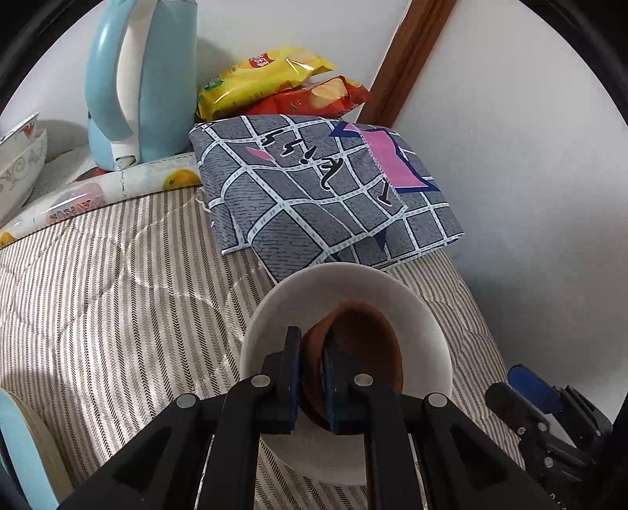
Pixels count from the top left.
- Determine the distance from the white bowl at 345,290 to the striped quilt at 118,294. [meters] Reply in plain English.
- Roughly 0.169m in a straight line.
- Determine the distance from the brown bowl at 365,345 to point 423,378. [meters] Reply in plain English.
- Roughly 0.046m in a straight line.
- Determine the distance from point 409,336 to point 431,108. [meters] Reply in plain English.
- Roughly 0.429m in a straight line.
- Determine the distance from point 316,188 to point 352,424. [meters] Reply in plain English.
- Roughly 0.180m in a straight line.
- Determine the distance from point 130,151 to point 290,238. [meters] Reply in plain English.
- Roughly 0.200m in a straight line.
- I want to know how far the striped quilt at 118,294 is from the camera. [meters] Reply in plain English.
- I'd estimate 0.141m.
